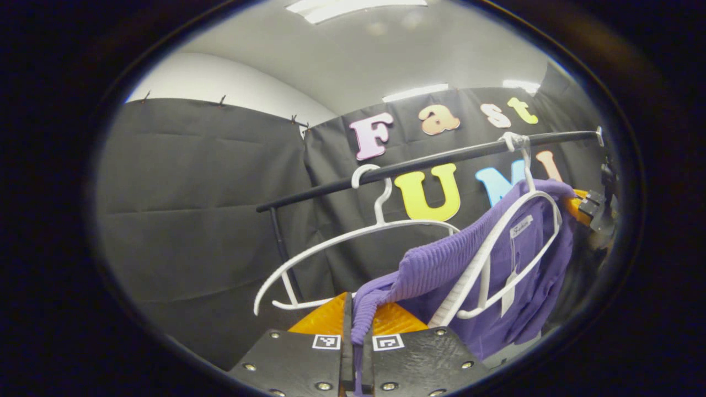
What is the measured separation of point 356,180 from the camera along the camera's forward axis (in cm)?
22.3

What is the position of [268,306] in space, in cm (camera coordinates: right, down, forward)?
(-38.8, 55.0, 59.9)

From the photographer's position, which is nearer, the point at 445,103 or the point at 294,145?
the point at 445,103

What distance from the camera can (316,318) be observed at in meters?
0.083

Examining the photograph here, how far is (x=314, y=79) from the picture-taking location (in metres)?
1.705

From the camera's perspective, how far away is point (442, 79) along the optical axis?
71.68 inches

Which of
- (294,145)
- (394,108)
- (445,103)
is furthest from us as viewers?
(294,145)

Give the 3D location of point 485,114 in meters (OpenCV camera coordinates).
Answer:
(0.721, -0.537, 0.642)

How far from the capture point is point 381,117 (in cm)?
95.2

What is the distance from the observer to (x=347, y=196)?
3.109 feet

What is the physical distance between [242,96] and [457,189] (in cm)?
168.6

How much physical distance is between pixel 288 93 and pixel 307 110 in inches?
13.70

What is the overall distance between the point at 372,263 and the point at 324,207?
437mm

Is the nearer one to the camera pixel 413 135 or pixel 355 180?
pixel 355 180

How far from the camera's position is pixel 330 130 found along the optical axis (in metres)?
1.097

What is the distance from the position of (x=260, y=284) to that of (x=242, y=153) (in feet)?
2.446

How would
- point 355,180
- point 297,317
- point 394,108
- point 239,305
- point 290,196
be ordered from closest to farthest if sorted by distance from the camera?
point 355,180, point 290,196, point 239,305, point 297,317, point 394,108

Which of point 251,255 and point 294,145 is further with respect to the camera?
point 294,145

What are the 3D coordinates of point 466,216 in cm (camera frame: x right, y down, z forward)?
(51.0, 7.8, 67.0)

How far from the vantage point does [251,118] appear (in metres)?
0.866

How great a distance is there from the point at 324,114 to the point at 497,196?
7.303 feet

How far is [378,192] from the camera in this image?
0.882 metres

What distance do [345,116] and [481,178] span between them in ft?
3.083
